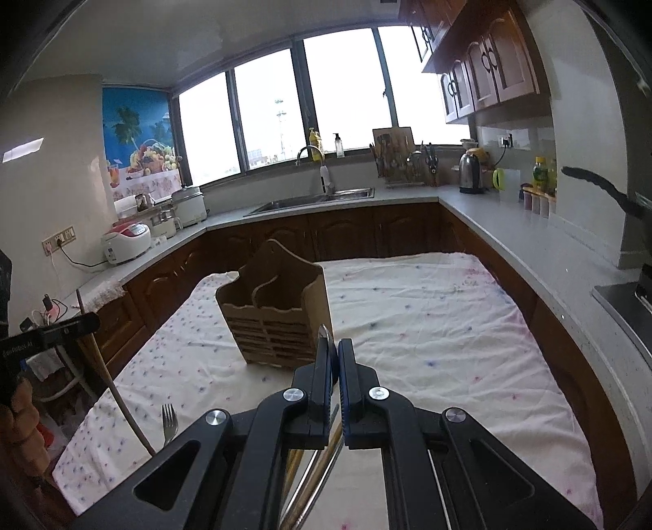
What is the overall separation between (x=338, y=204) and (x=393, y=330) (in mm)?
1014

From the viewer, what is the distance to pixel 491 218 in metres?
0.703

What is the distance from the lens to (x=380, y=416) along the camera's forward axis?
2.81 inches

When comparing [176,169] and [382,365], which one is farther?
[176,169]

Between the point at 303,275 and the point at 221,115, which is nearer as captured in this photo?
the point at 303,275

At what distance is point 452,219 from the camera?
0.959m

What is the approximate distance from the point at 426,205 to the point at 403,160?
0.507 metres

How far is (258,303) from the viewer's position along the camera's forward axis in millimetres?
306

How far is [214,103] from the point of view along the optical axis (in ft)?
5.520

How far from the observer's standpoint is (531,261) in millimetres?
408

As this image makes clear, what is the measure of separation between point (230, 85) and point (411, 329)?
2382 millimetres

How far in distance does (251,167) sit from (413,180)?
1.356 m

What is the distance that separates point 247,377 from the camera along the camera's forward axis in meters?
0.344

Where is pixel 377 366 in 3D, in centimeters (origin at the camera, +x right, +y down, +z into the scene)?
(6.5, 12.2, 33.1)

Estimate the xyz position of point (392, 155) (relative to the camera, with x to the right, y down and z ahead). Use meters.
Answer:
(0.412, -0.825, 1.514)

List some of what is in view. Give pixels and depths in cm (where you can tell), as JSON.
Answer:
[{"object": "fork", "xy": [169, 424], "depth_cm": 24.9}, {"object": "bench", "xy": [427, 326], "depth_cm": 38.3}, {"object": "wooden holder", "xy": [277, 314], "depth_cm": 30.0}, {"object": "metal utensil", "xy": [324, 332]}]

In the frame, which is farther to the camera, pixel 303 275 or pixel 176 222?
pixel 176 222

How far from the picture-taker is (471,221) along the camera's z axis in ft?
2.321
